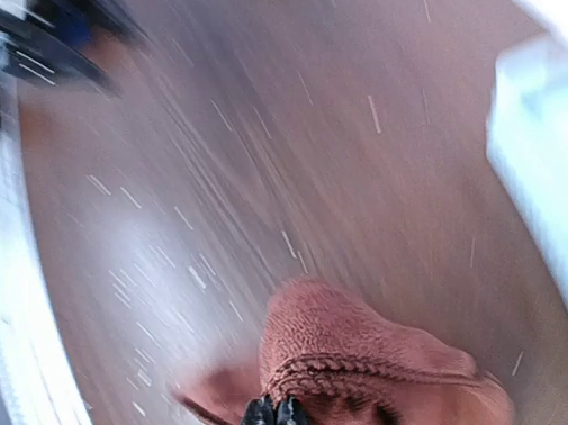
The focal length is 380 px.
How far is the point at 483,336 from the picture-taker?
11.40 inches

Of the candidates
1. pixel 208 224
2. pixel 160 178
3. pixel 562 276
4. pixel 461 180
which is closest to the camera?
pixel 562 276

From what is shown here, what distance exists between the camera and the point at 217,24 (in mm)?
472

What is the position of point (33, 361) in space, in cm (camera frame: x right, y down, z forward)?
(-29.6, 17.8, 36.0)

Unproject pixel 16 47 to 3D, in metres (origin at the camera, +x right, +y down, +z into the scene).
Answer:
(-0.198, -0.123, 0.216)

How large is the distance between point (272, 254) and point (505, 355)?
0.234 metres

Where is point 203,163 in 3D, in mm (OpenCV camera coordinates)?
(-86, -52, 400)

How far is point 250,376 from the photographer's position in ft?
1.028

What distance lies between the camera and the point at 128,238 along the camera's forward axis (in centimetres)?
38.9

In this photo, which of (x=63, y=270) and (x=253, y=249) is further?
(x=63, y=270)

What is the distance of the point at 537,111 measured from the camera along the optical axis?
29.6 centimetres

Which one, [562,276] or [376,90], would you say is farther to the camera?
[376,90]

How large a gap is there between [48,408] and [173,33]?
0.515 m

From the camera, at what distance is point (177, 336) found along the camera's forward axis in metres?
0.343

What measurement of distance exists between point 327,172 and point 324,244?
0.235ft

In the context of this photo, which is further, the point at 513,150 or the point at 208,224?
the point at 208,224

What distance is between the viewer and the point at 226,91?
0.427 metres

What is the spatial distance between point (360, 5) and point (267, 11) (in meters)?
0.124

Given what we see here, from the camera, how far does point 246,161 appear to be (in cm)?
39.0

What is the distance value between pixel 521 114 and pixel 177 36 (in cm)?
43.8

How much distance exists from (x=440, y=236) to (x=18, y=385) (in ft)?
1.645

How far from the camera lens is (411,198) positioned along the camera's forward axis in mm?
343

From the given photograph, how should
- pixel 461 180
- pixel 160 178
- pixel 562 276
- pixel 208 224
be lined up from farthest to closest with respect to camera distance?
pixel 160 178
pixel 208 224
pixel 461 180
pixel 562 276
